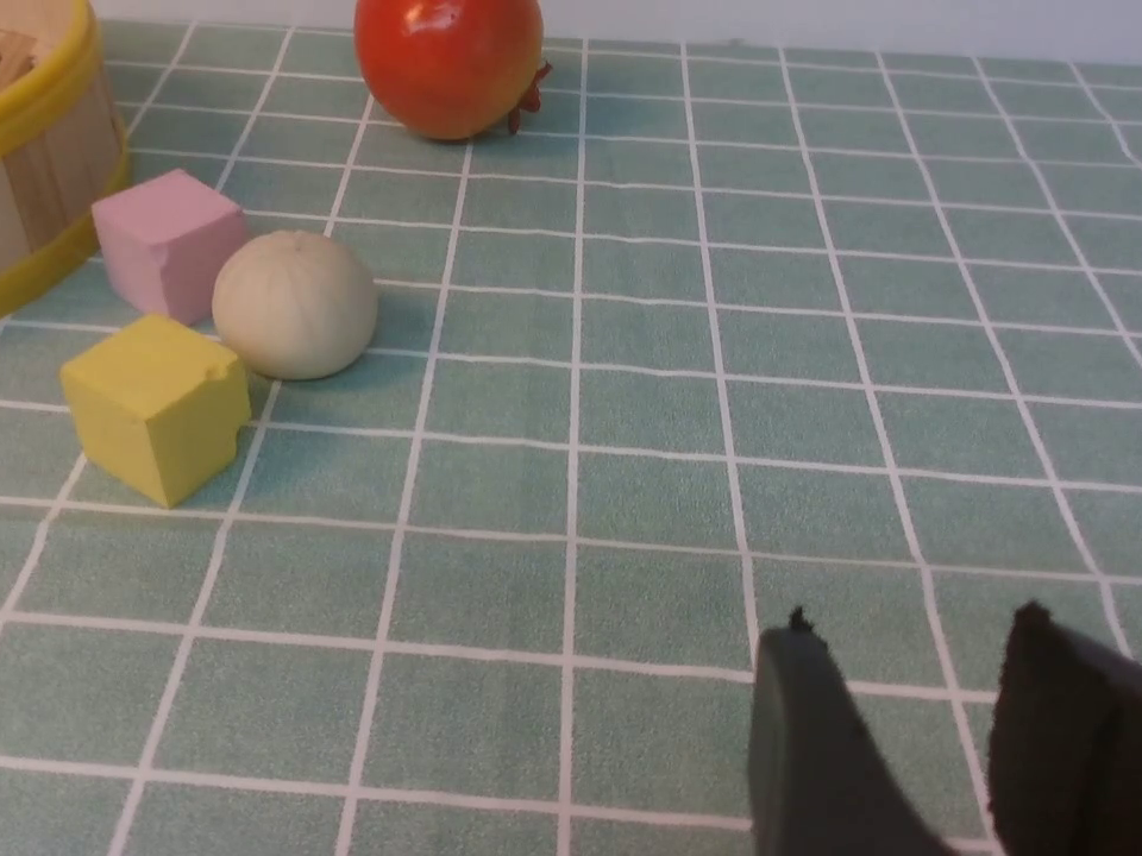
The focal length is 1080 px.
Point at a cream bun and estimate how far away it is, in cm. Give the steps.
Location: (295, 304)
Endpoints: (212, 304), (378, 304)
Size in pixels = 378 - 212 = 166 px
Physical size: about 5.2 cm
Distance from the camera = focal length * physical size / size in pixels = 1080 * 5.2 / 166 = 33.8 cm
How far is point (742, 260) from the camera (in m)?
0.411
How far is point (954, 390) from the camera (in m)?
0.359
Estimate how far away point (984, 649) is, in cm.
28.3
